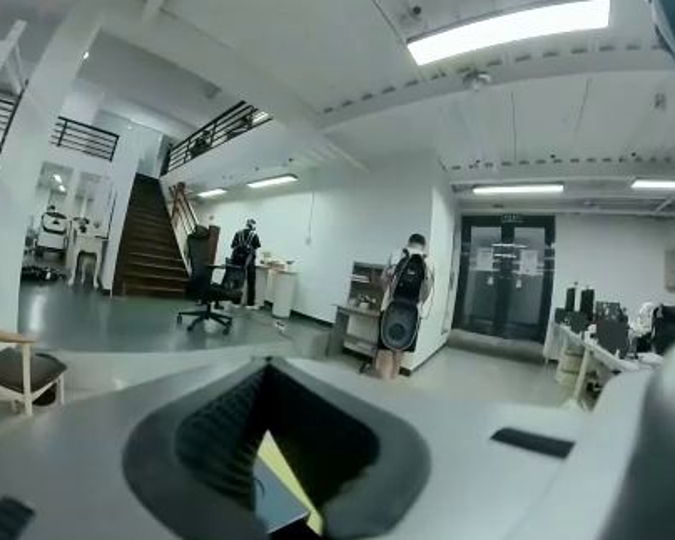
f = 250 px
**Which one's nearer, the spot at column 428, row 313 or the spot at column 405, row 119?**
The spot at column 405, row 119

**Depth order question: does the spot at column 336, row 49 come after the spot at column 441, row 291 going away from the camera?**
No

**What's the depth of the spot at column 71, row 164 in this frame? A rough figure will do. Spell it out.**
Three hundred eleven centimetres

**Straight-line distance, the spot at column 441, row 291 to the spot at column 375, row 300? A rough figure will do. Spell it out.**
One hundred thirty centimetres

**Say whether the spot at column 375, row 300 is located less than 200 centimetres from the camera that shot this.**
No

